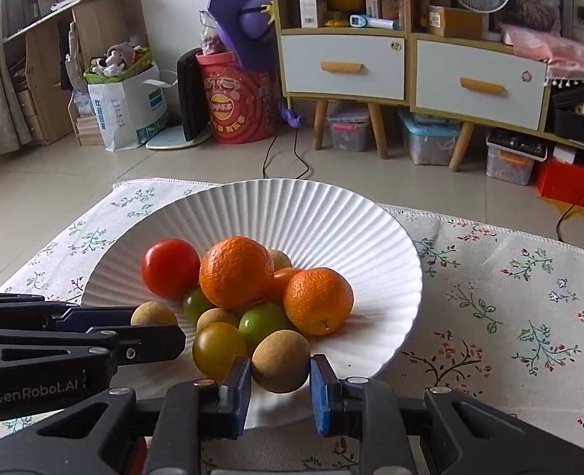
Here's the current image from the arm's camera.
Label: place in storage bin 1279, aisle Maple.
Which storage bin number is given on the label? The label gives storage bin 1279.
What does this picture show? It shows a robot gripper with a small round object between its fingers, above a dish of mixed produce in a room.
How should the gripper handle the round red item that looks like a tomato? Grip it gently around its sides so that it doesn't get squashed or bruised.
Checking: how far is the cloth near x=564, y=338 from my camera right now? 201 millimetres
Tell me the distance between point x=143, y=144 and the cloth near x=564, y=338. 1543 millimetres
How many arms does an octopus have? An octopus has eight arms.
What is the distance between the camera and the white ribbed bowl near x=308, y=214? 280 millimetres
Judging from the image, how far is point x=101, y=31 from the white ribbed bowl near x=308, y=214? 1604 millimetres
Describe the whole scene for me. A black gripper is holding a small round tan object over a white ribbed dish containing round orange, red, green and brown items that look like fruit. The dish rests on a white cloth with a floral vine pattern. Behind it are a white-fronted wooden cabinet, plastic storage boxes, a red bucket-like container and a white bag on the floor.
